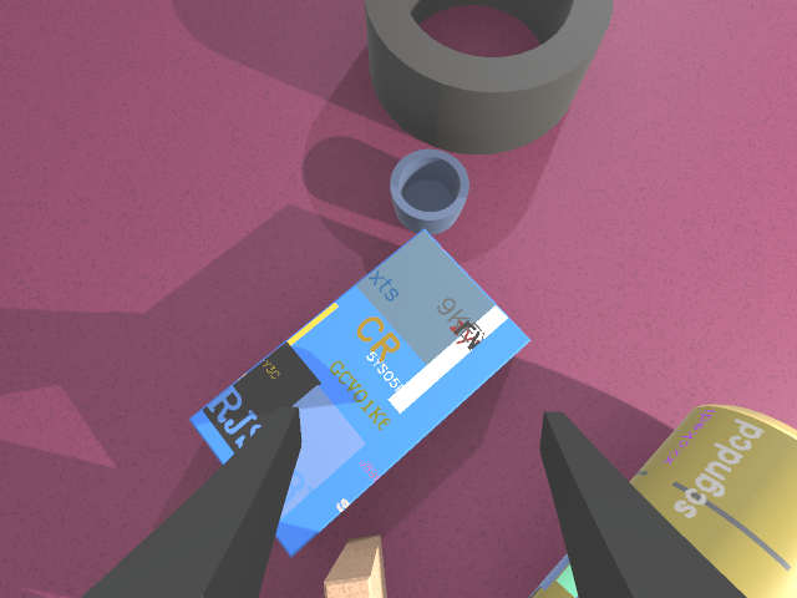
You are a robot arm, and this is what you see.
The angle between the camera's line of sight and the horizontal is 74 degrees.
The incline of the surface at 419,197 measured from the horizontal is 0 degrees.
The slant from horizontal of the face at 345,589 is 1 degree.
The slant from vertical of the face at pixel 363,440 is 90 degrees.
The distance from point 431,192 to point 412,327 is 7.9 cm.
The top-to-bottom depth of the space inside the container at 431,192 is 1.8 cm.
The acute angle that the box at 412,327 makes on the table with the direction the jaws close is 42 degrees.
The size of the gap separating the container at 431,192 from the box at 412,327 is 0.8 cm.
